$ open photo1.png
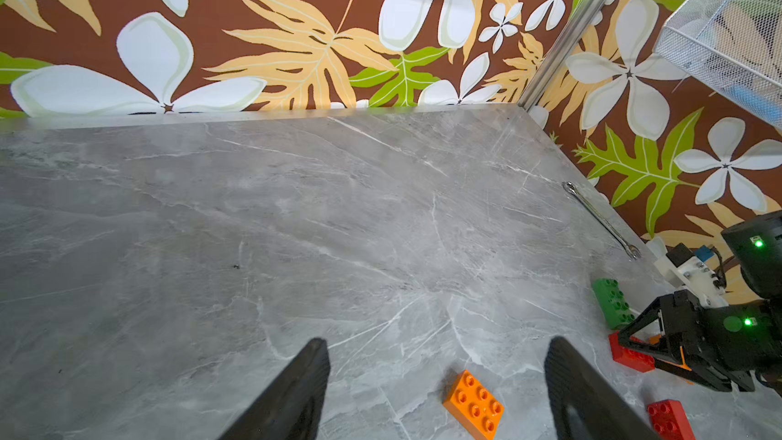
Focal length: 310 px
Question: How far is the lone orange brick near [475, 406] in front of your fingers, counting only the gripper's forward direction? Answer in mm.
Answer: 103 mm

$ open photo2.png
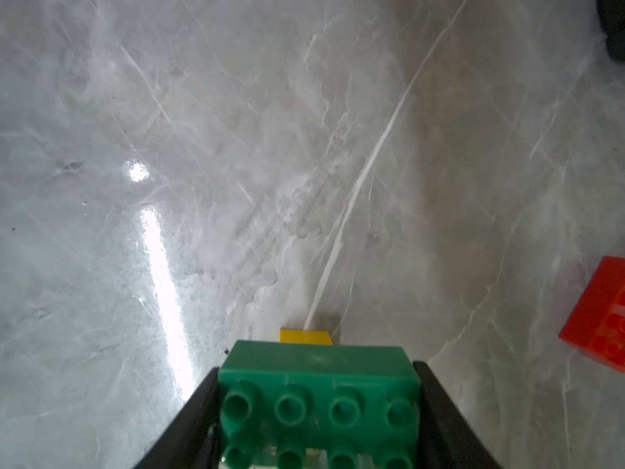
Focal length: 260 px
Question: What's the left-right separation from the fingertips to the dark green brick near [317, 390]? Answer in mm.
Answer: right by 4 mm

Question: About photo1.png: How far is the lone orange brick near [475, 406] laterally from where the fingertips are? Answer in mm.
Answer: right by 36 mm

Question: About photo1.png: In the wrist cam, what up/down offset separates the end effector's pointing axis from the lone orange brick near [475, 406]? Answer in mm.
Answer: down by 212 mm

